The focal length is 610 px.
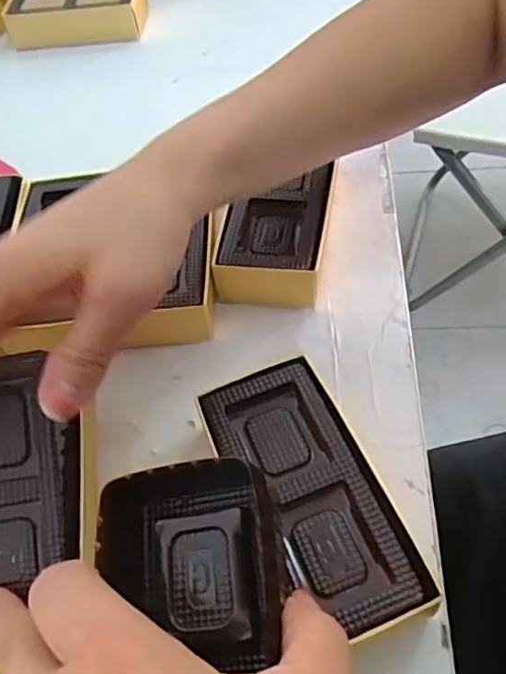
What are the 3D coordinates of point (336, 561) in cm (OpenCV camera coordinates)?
(3.2, 8.5, 23.8)

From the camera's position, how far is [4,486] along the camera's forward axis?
9.64 inches

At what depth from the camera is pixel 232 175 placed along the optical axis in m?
0.263

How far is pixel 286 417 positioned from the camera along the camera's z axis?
0.902 ft

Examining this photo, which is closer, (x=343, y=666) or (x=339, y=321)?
(x=343, y=666)

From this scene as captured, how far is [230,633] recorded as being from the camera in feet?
0.640

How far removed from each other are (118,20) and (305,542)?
444 mm

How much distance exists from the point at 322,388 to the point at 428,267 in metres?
1.067

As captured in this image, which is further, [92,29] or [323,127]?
[92,29]

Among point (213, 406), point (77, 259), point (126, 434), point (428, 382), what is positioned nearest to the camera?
point (77, 259)

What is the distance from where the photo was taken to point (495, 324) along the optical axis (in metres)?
1.161

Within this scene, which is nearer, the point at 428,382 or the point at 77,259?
the point at 77,259

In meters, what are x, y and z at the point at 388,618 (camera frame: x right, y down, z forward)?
(0.047, 0.097, 0.217)

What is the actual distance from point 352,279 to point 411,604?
0.179 m

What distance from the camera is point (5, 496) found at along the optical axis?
0.245 meters

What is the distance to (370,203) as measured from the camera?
0.383 metres

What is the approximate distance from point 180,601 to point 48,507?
0.240ft

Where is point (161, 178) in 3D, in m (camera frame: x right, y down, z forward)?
(-0.036, -0.063, 0.238)

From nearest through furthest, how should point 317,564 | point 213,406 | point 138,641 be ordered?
point 138,641 → point 317,564 → point 213,406

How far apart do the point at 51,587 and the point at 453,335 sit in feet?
3.521

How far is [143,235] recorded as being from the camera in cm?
21.8

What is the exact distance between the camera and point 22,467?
0.814 feet

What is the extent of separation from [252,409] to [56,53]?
38.9 centimetres
